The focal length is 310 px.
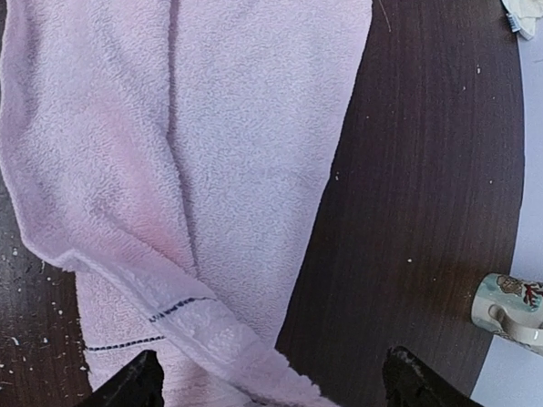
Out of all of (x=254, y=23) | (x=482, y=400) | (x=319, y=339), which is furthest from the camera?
(x=482, y=400)

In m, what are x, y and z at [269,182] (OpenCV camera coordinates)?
(-0.001, -0.013, 0.186)

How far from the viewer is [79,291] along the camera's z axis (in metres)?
0.142

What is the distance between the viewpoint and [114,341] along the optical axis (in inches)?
5.85

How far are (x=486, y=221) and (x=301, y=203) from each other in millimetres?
279

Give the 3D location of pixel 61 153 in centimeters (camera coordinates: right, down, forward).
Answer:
(-10.6, -2.5, 13.0)

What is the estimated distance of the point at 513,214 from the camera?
0.363m

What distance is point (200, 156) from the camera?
16.7 centimetres

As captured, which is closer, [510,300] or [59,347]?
[59,347]

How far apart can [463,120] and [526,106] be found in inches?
9.38

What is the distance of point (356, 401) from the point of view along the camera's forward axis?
0.250m

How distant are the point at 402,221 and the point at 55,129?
0.839 ft

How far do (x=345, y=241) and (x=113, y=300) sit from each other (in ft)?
0.524

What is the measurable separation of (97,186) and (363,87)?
19.2cm

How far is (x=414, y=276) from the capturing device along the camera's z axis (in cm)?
26.0

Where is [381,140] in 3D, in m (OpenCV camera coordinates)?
(0.085, -0.049, 0.227)

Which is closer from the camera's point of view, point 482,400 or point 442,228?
point 442,228

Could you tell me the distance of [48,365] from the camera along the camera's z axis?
5.38 inches

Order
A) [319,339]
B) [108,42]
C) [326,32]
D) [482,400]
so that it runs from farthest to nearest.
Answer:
[482,400] → [319,339] → [326,32] → [108,42]

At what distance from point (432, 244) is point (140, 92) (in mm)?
273

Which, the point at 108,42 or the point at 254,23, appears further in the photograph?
the point at 254,23

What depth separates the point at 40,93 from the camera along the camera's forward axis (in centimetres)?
12.4

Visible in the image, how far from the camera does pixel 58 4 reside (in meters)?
0.123
